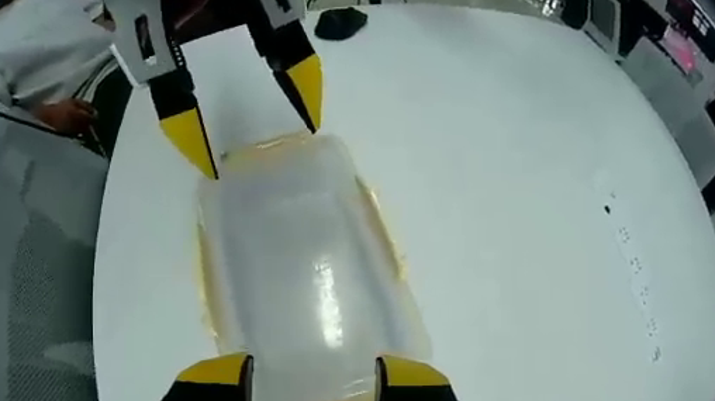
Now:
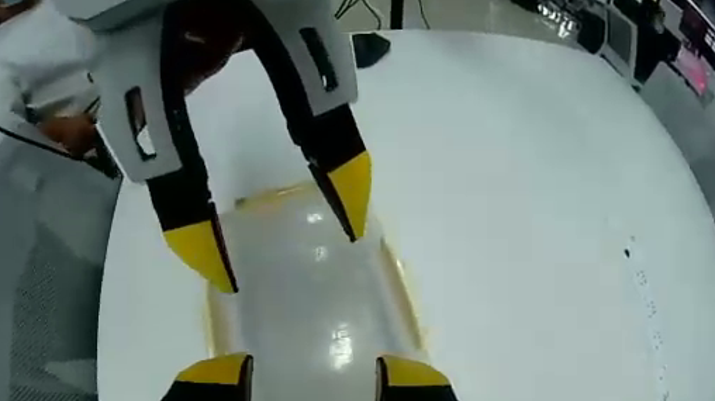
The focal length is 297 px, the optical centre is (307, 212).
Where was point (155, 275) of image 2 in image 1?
[148, 240]
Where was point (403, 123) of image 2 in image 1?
[380, 88]
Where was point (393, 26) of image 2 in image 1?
[371, 1]
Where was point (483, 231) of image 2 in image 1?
[461, 184]
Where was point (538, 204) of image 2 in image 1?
[514, 161]
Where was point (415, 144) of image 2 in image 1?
[393, 107]
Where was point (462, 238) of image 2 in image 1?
[440, 191]
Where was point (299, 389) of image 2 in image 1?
[291, 338]
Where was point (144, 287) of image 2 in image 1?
[138, 253]
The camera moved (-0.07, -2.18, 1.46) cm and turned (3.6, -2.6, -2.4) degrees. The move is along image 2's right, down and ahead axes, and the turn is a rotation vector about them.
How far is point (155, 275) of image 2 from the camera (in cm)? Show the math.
Same point in image 1: (148, 240)
Lens distortion: too large to triangulate
Estimated depth: about 25.4 cm
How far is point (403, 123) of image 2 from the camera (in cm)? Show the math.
Same point in image 1: (380, 88)
Lens distortion: too large to triangulate
Estimated depth: about 32.2 cm
